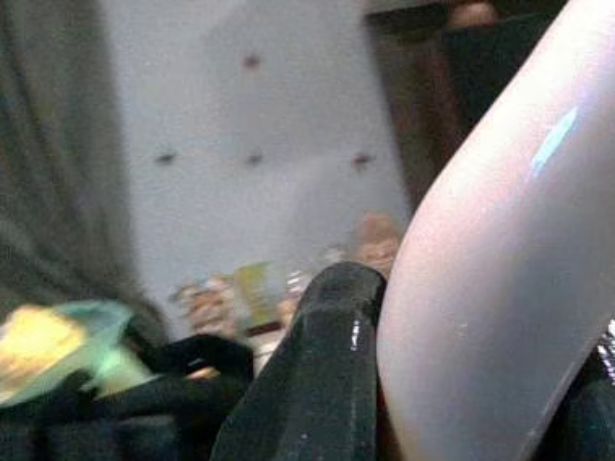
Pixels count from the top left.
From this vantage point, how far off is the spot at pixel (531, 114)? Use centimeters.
Somewhere near 5.9 centimeters.
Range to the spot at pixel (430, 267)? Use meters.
Roughly 0.063 meters from the viewpoint.
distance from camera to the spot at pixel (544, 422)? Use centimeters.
It's roughly 6.0 centimeters from the lens.
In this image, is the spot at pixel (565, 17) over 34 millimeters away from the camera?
yes
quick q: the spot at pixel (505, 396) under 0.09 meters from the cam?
yes
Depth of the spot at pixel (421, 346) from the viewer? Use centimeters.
Depth: 6.2 centimeters.
